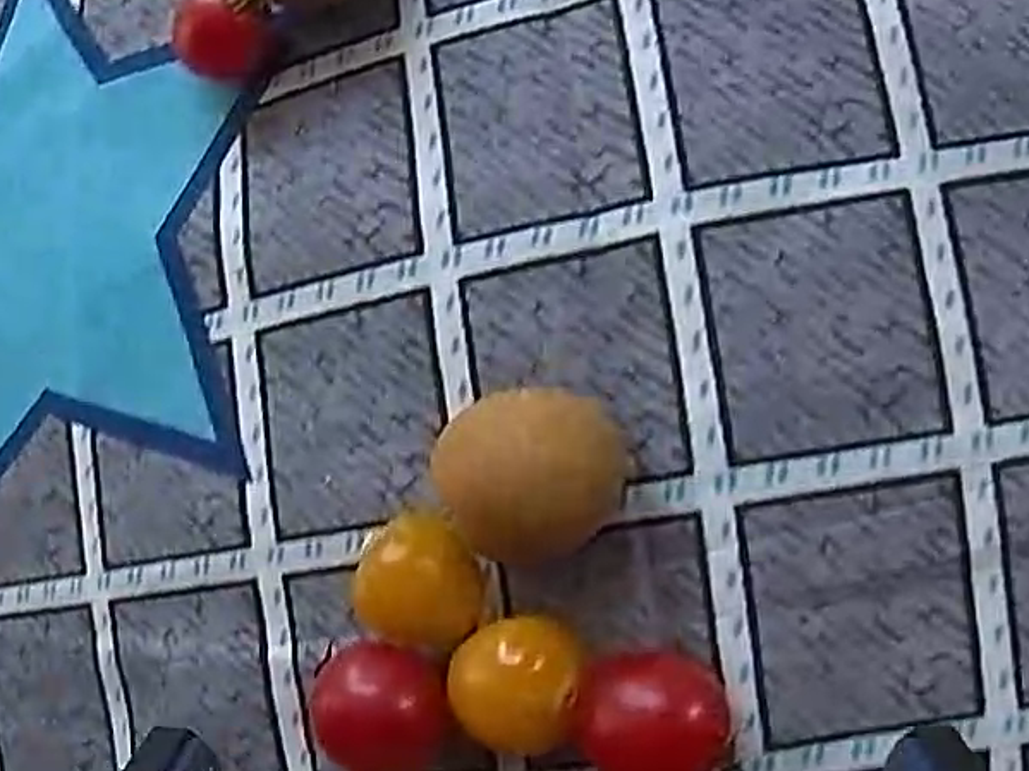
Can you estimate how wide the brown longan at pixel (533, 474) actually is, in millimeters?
28 mm.
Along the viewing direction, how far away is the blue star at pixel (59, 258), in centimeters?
19.5 cm.
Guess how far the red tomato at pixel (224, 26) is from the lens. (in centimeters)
17.0 cm.
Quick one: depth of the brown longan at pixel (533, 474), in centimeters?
14.6 cm.
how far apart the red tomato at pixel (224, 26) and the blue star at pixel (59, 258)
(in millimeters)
61 mm.
